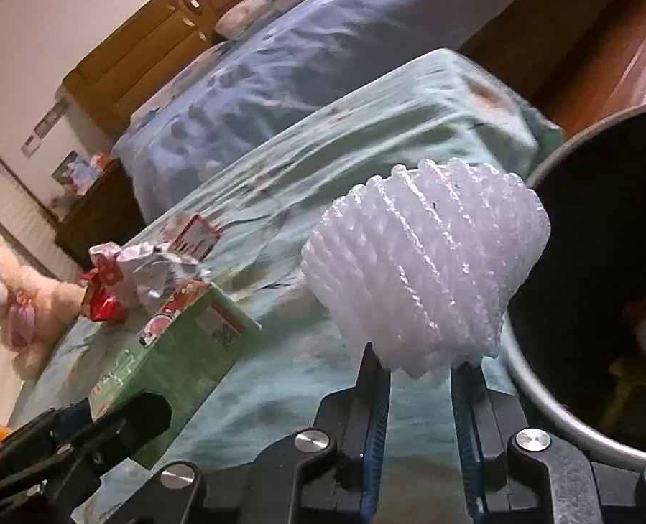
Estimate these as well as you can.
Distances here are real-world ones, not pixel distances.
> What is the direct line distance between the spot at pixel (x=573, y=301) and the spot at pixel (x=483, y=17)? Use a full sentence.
The spot at pixel (x=483, y=17) lies at a distance from the spot at pixel (x=573, y=301) of about 78.8 cm.
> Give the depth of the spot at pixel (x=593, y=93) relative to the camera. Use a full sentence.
The depth of the spot at pixel (x=593, y=93) is 90.2 cm.
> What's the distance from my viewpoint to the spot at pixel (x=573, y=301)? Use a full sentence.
The image puts the spot at pixel (x=573, y=301) at a depth of 21.1 cm.
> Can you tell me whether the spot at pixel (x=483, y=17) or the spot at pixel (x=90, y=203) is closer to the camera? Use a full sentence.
Comparing the spot at pixel (x=483, y=17) and the spot at pixel (x=90, y=203), the smaller distance from the camera belongs to the spot at pixel (x=483, y=17).
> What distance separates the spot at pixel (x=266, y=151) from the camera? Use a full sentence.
The spot at pixel (x=266, y=151) has a depth from the camera of 46.5 cm.
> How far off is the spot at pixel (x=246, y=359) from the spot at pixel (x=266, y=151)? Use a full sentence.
The distance separating the spot at pixel (x=266, y=151) and the spot at pixel (x=246, y=359) is roughly 27.8 cm.
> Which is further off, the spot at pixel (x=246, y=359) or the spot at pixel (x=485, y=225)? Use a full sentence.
Comparing the spot at pixel (x=485, y=225) and the spot at pixel (x=246, y=359), the more distant object is the spot at pixel (x=246, y=359).
